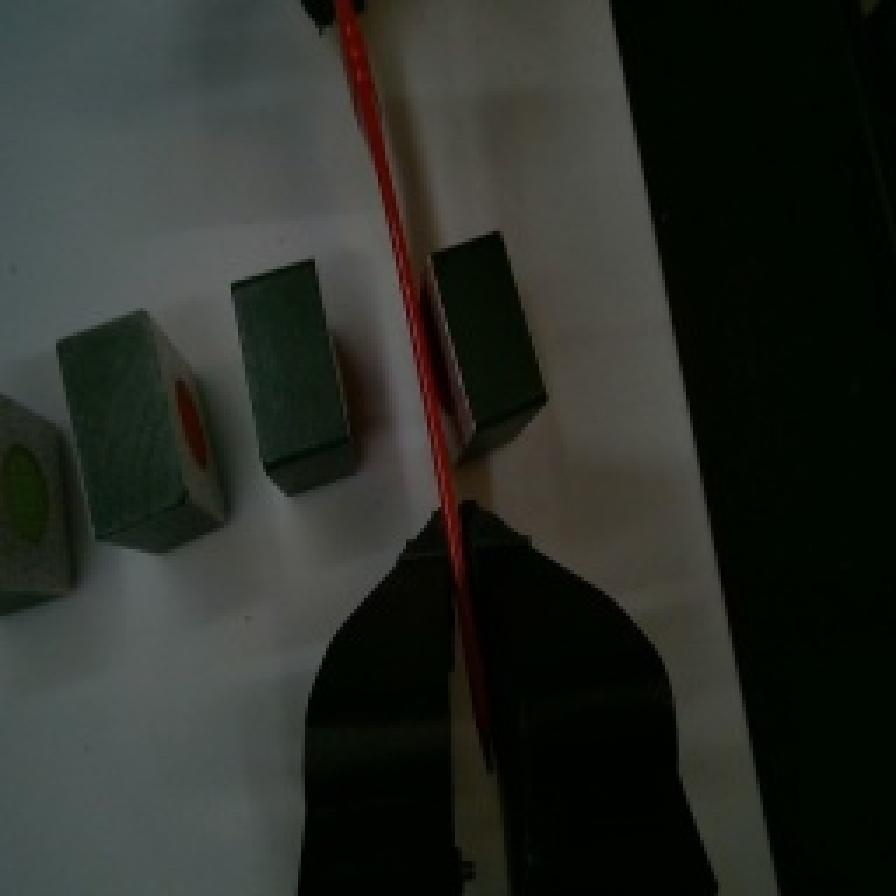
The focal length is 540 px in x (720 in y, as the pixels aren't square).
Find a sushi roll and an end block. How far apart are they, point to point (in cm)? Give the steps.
Sushi roll: pixel (302, 379), depth ≈ 11.9 cm
End block: pixel (495, 334), depth ≈ 12.1 cm
Difference across the image ≈ 4.3 cm
Depth difference = 12.1 - 11.9 = 0.2 cm
Distance = √(difference across the image² + depth difference²) = √(4.3² + 0.2²) = 4.3 cm
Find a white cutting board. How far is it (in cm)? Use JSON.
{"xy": [211, 159], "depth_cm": 16.7}
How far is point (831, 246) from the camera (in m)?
0.181
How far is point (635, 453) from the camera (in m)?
0.163
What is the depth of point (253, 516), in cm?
15.1
